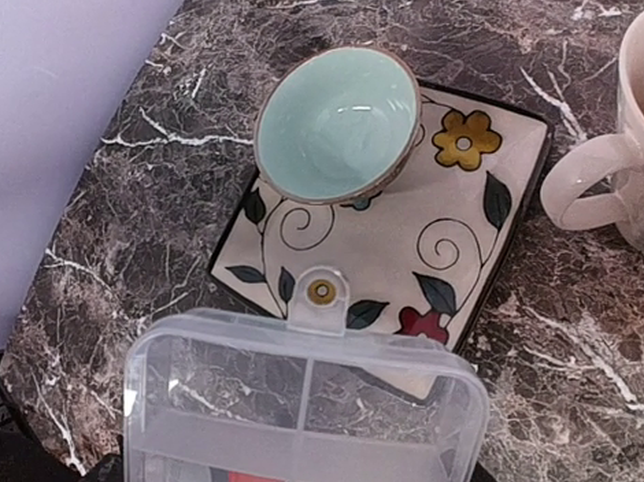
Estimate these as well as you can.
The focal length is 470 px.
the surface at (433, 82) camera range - 341 millimeters
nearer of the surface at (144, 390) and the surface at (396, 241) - the surface at (144, 390)
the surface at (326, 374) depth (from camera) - 78 millimeters
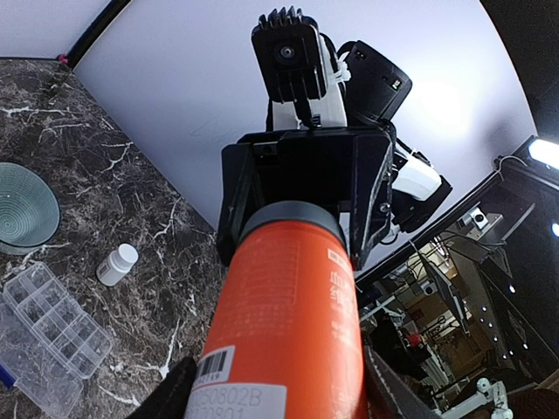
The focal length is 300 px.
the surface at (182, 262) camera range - 521 millimeters
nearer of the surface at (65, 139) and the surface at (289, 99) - the surface at (289, 99)
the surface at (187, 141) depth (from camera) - 713 millimeters
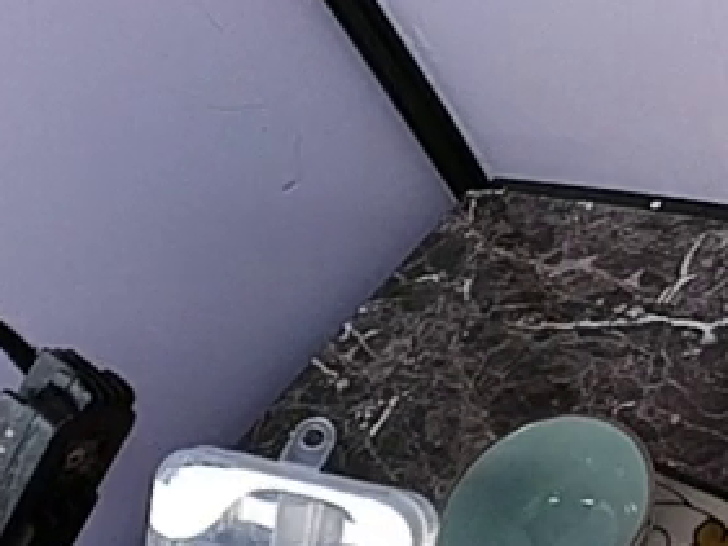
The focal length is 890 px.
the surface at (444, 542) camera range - 438 millimeters
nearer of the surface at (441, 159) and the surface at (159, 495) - the surface at (159, 495)
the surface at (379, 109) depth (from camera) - 849 millimeters
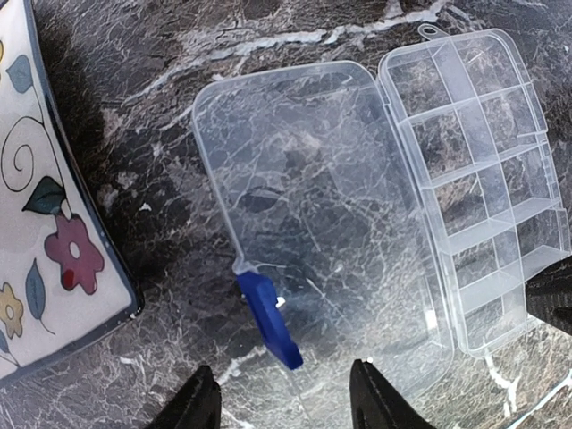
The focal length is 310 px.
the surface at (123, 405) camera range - 137 millimeters
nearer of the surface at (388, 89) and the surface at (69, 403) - the surface at (388, 89)
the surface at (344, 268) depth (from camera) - 120 millimeters
